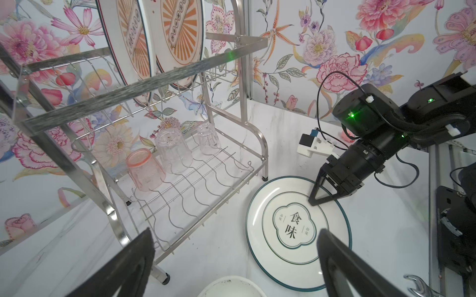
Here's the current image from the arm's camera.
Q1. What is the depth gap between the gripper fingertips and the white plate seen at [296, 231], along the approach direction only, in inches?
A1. 7.1 in

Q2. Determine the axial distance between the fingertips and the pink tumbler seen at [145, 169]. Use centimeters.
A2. 26.6 cm

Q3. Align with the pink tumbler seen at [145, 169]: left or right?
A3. left

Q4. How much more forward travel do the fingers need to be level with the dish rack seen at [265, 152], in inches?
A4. 11.7 in

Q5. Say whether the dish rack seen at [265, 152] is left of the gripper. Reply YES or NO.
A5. NO

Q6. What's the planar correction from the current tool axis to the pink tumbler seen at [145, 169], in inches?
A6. 8.1 in to the left and 5.4 in down

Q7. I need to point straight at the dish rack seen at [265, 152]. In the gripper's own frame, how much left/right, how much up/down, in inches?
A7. 3.0 in to the right and 4.5 in down

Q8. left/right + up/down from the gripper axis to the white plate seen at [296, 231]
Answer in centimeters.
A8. 13.5 cm to the right and 23.3 cm down

